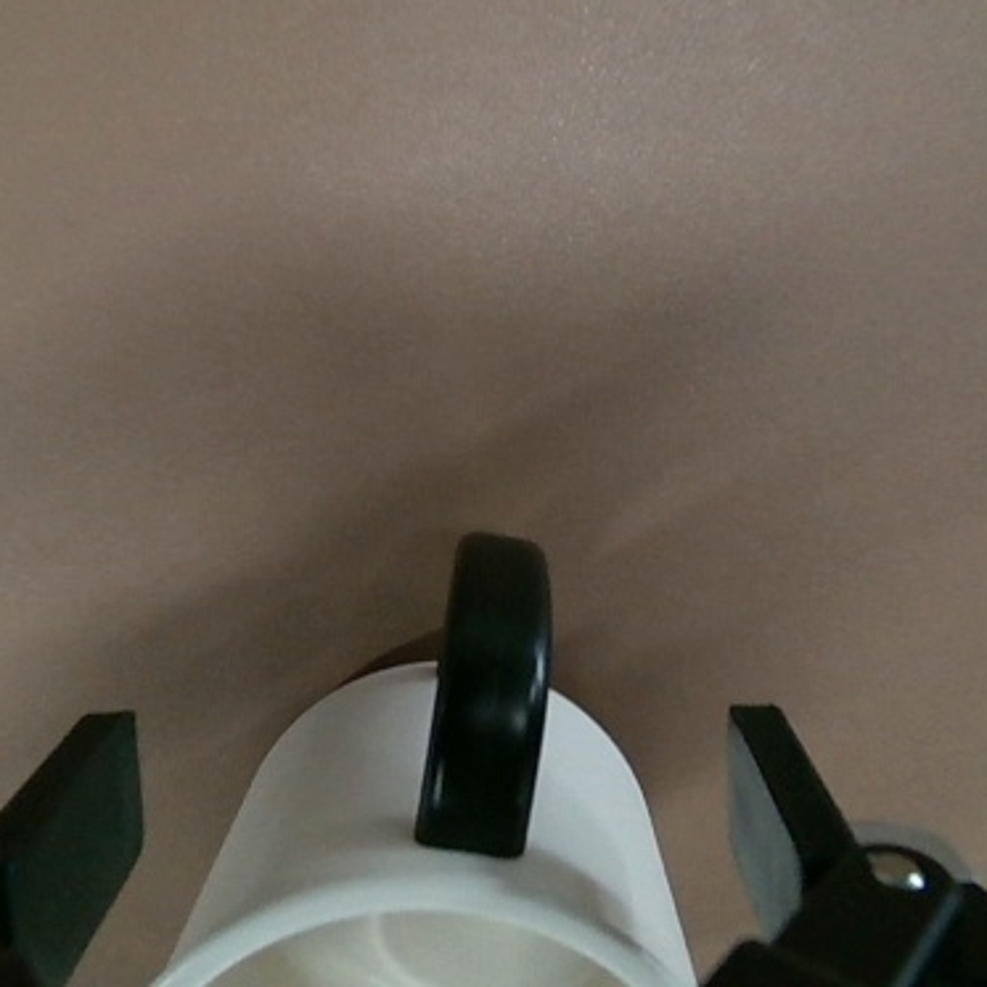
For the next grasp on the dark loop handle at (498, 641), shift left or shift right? Right
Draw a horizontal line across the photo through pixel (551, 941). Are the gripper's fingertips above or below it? Above
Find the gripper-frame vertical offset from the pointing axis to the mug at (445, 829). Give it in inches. 0.3 inches down
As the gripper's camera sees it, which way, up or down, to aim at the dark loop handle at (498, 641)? Up
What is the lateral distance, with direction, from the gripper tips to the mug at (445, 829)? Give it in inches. 0.1 inches right
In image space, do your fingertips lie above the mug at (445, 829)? Yes
